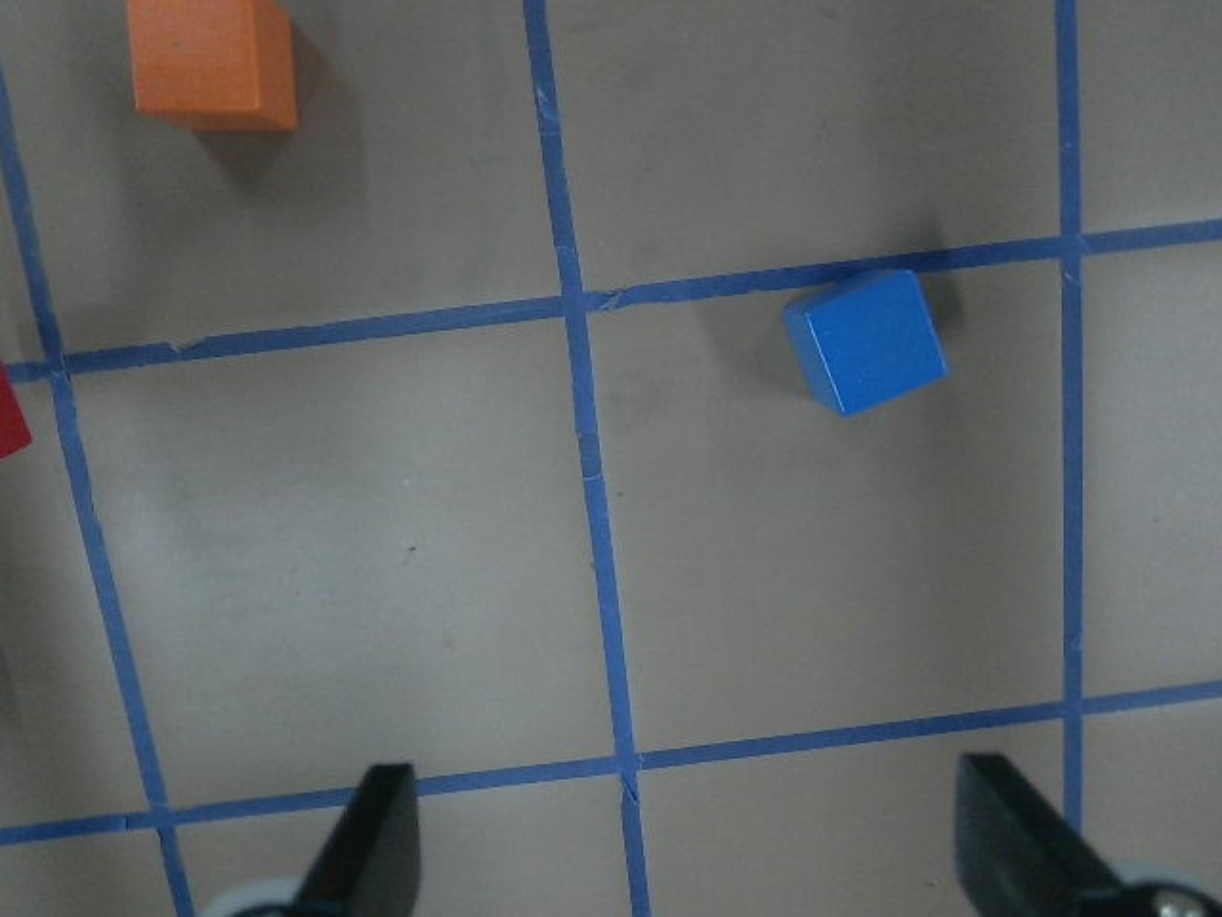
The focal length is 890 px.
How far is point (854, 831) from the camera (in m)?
0.480
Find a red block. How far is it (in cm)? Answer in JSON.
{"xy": [14, 434], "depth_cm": 36.8}
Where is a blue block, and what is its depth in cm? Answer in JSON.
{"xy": [863, 335], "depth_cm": 37.6}
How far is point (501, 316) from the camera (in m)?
0.419
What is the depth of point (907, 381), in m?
0.380
